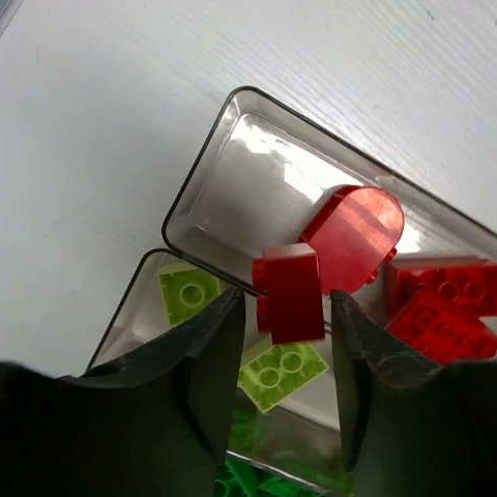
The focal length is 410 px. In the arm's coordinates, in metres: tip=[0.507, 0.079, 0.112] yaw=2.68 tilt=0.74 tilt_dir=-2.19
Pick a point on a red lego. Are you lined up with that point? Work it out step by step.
Red lego: at (289, 293)
Where the gripper would land, going straight down: (287, 298)
Offset right in the picture ≈ -0.001 m
Offset up in the picture ≈ 0.004 m
Picture right, in the arm's axes = (cos(yaw), sin(yaw)) = (cos(2.68), sin(2.68)) = (-0.895, 0.445)
Picture up, in the arm's axes = (-sin(yaw), cos(yaw)) = (-0.445, -0.895)
Move = offset right · picture right + offset up · picture up = -0.001 · (-0.895, 0.445) + 0.004 · (-0.445, -0.895) = (-0.001, -0.004) m
Goal = tip + move = (0.507, 0.079) + (-0.001, -0.004) = (0.506, 0.075) m
Length of the move = √((-0.001)² + (-0.004)²) = 0.004 m
Lined up (within 0.02 m)? 0.004 < 0.02, so yes
